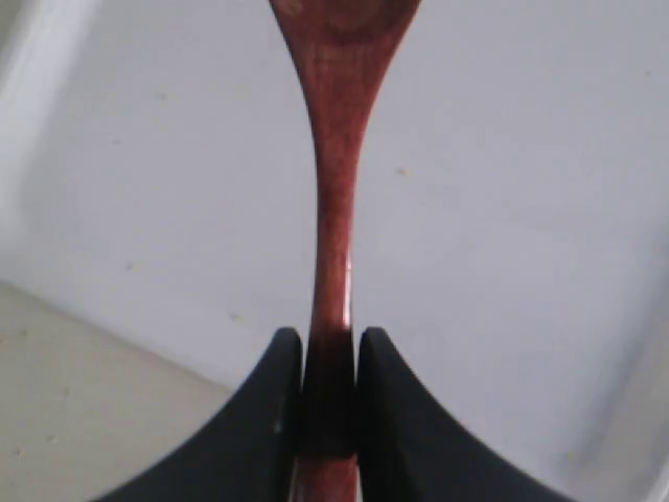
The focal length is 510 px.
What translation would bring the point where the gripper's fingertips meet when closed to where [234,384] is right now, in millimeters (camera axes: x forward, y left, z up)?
(58, 33, -21)

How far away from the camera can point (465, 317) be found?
0.176 metres

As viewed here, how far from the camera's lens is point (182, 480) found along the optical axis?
0.062 meters

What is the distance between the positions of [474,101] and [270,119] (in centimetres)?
6.9

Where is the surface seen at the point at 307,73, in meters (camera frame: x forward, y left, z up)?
(0.106, 0.005, 0.032)

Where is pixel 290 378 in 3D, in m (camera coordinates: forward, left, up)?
(0.092, 0.008, -0.027)

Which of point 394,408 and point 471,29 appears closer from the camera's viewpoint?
point 394,408

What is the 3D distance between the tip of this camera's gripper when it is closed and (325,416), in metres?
0.022

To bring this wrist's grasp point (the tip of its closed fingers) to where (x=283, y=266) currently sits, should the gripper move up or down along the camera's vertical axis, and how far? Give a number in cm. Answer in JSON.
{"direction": "up", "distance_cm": 1.9}

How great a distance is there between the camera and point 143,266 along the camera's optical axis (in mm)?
180

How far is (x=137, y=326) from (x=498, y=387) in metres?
0.125

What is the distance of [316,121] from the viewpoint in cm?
10.8

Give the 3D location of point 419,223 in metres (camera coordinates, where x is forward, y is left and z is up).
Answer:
(0.176, -0.030, 0.002)

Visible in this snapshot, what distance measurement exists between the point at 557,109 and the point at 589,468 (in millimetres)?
121

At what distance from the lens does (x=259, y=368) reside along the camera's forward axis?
9.5cm

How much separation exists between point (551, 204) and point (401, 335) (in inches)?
2.64

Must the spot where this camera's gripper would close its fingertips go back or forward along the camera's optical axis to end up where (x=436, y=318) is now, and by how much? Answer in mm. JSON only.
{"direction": "forward", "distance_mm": 56}

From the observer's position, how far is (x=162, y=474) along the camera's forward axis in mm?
64

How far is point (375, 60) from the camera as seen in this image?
107 mm

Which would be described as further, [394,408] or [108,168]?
[108,168]

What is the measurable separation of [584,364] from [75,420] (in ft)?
0.582

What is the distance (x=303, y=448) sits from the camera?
0.325 feet

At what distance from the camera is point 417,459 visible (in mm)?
69

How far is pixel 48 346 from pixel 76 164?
65 millimetres
